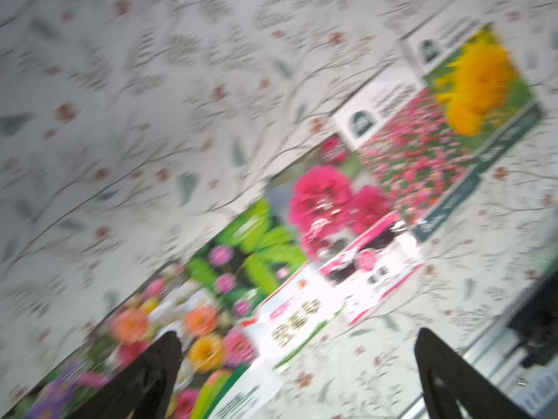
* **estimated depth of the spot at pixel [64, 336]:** 9.5 inches
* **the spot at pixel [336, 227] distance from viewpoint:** 10.2 inches
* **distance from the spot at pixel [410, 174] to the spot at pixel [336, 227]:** 4.2 inches
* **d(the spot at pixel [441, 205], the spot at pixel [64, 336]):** 16.7 inches
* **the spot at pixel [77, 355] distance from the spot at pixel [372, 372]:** 12.3 inches
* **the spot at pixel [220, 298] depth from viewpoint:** 9.9 inches
